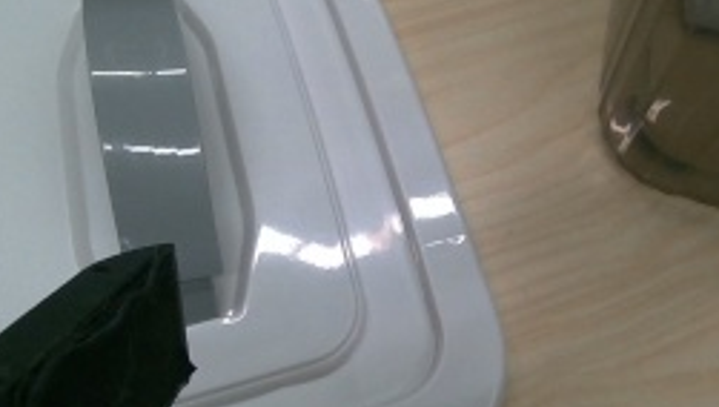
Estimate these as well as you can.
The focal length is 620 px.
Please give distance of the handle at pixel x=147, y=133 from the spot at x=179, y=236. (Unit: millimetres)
Roughly 28 millimetres in a straight line.

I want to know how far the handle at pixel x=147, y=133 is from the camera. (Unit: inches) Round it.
It's 7 inches away.

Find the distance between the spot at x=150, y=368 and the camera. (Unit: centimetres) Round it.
Somewhere near 8 centimetres.

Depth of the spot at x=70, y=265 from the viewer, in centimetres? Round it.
19 centimetres from the camera.

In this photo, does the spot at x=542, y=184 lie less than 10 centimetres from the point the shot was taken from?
No

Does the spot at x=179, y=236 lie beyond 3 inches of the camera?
Yes

